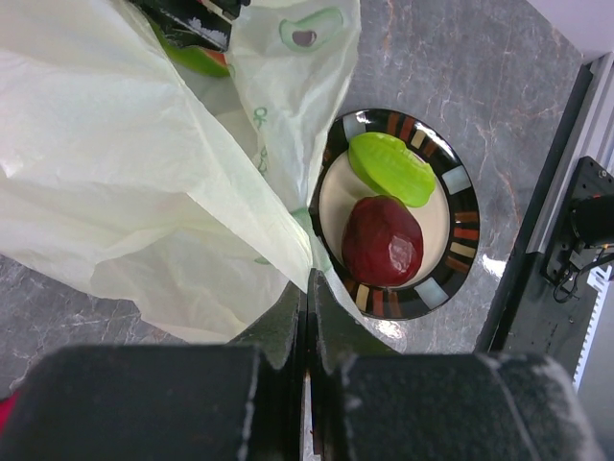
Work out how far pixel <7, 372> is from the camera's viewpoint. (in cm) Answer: about 28.6cm
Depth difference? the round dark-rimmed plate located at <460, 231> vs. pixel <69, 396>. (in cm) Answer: about 39.0cm
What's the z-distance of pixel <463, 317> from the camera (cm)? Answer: about 43.2cm
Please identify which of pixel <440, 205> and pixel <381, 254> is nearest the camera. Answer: pixel <381, 254>
